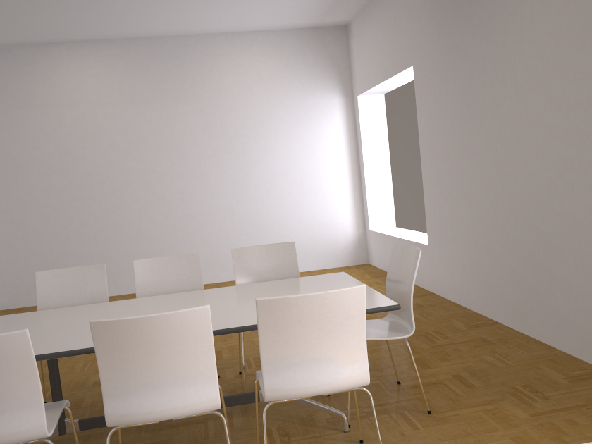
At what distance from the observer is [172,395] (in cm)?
260

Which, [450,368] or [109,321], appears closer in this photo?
[109,321]

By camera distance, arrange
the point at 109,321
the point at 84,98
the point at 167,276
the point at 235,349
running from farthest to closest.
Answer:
the point at 84,98 → the point at 235,349 → the point at 167,276 → the point at 109,321

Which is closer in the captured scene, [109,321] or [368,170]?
[109,321]

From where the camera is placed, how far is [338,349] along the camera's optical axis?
2709 millimetres

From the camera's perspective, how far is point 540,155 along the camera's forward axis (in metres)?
4.36

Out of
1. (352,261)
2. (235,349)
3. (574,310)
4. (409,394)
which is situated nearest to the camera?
(409,394)

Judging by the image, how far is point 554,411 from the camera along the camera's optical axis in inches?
133

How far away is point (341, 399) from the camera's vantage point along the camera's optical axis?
3.90 m

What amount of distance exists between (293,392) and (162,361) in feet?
1.87

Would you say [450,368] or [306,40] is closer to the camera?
[450,368]

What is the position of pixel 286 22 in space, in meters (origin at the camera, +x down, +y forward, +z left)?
(-2.73, 8.56, 0.13)

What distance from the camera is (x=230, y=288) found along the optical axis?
411 centimetres

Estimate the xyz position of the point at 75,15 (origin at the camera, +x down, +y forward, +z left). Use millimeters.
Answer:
(-2387, 7278, 2540)

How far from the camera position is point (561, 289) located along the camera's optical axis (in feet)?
14.1

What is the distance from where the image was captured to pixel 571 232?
4.09m

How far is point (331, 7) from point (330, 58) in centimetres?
113

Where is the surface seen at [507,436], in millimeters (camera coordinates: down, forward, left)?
(1085, 3134, -1068)

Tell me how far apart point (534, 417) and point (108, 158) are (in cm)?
684

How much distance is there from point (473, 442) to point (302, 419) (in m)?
1.00

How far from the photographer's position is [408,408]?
11.9ft

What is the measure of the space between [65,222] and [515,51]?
251 inches

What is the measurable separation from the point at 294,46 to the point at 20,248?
15.4ft
